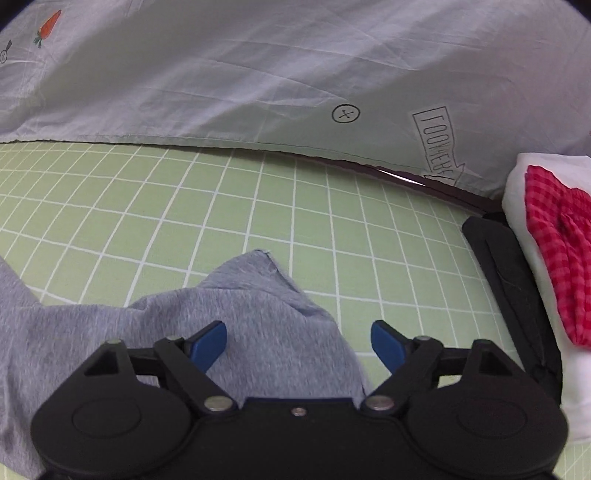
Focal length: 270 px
Depth estimate for the point at <145, 272>, please. Give it in cm.

18.1 centimetres

Depth estimate for the point at <508, 337>, please. Give it in cm.

23.3 centimetres

Depth estimate for the point at <361, 331>, please. Give it in cm.

19.9 centimetres

Depth estimate for the point at <320, 416>, please. Give it in cm.

5.2 centimetres

Depth estimate for the point at <324, 460>, please. Give it in cm.

4.0 centimetres

Depth estimate for the point at <167, 140>, please. Give it in cm.

27.3 centimetres

